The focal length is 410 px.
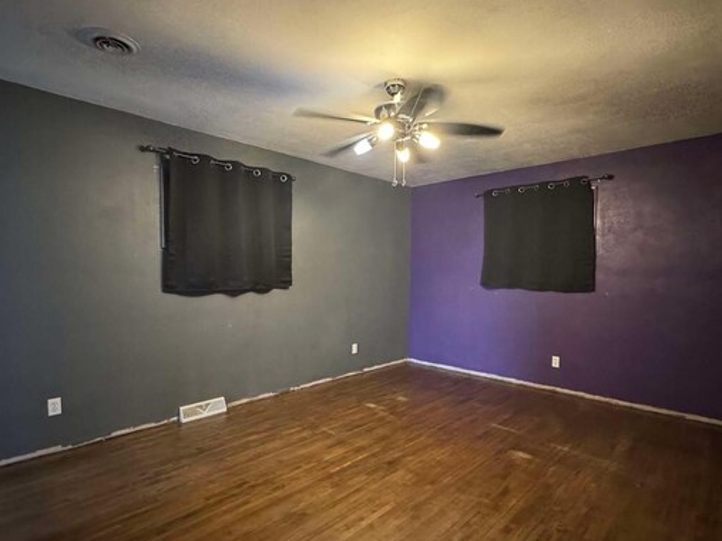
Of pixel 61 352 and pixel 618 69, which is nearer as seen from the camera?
pixel 618 69

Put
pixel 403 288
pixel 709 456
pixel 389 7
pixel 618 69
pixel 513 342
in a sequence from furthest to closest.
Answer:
pixel 403 288
pixel 513 342
pixel 709 456
pixel 618 69
pixel 389 7

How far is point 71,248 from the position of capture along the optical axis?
2.86m

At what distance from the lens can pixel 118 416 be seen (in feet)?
10.0

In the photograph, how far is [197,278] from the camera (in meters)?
3.47

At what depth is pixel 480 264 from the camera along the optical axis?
481 cm

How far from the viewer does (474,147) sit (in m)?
3.75

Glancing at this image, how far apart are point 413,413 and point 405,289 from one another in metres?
2.22

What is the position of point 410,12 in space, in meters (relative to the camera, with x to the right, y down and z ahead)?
(0.22, -1.11, 1.82)

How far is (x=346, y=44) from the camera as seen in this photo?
82.2 inches

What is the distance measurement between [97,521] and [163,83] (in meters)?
2.46

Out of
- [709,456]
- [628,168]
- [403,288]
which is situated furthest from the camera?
[403,288]

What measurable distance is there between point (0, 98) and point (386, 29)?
241 centimetres

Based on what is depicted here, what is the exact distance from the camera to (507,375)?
14.8 ft

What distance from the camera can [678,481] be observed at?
2.38m

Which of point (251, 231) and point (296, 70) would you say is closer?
point (296, 70)

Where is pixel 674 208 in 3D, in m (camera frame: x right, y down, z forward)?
(2.72, -0.53, 3.53)

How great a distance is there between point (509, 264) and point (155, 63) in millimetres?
3687

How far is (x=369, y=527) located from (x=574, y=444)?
5.83 feet

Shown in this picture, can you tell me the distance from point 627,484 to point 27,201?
4.10 meters

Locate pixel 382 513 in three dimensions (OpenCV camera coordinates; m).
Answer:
(0.11, 1.27, 2.09)

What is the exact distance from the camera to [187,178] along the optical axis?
3.40m

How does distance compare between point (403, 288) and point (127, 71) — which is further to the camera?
point (403, 288)
